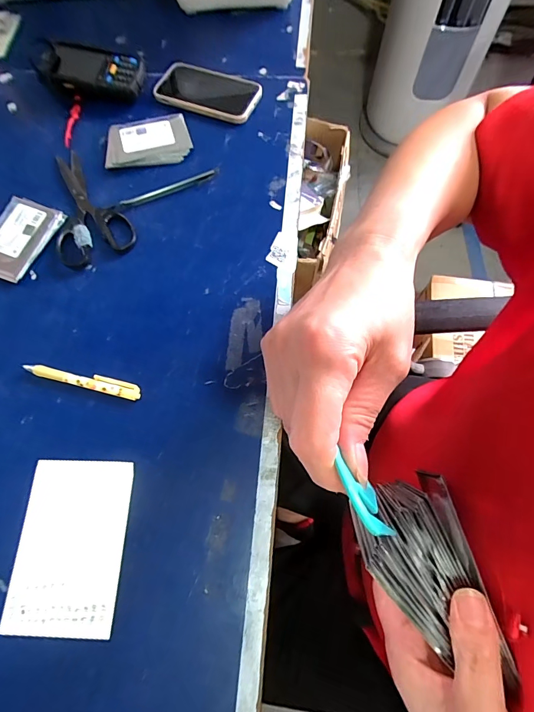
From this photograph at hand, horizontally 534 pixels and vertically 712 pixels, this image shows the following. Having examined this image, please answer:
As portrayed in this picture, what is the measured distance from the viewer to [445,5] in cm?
110.7

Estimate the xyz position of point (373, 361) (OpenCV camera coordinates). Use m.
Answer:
(0.051, 0.003, 0.177)

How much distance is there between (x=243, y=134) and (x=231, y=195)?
0.368 feet

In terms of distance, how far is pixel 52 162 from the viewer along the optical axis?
52.3cm

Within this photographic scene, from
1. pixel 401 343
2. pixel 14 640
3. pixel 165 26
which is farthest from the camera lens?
pixel 165 26

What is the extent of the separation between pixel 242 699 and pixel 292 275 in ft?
1.33

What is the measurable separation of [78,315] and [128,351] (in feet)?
0.27

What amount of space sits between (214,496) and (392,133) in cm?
178.7

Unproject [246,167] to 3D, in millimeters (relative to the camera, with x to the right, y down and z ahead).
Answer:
(-28, -256, 504)

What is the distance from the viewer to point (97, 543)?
35.0 centimetres

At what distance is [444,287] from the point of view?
1055 mm

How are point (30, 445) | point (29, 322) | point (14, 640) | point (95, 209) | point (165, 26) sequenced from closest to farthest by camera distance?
point (14, 640) → point (30, 445) → point (29, 322) → point (95, 209) → point (165, 26)

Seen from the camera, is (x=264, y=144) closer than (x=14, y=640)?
No

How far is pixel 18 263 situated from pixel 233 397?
0.32m

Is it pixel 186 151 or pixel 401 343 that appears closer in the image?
pixel 401 343

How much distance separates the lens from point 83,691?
30.6cm

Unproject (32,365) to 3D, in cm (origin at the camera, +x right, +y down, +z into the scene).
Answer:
(-25.8, 1.1, 40.8)

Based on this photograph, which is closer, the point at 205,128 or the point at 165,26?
the point at 205,128

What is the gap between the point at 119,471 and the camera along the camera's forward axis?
36.9 cm

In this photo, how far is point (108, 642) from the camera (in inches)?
12.55

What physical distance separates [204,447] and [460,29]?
1459 millimetres

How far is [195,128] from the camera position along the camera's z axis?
1.750 feet

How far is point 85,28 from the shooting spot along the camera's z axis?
26.62 inches
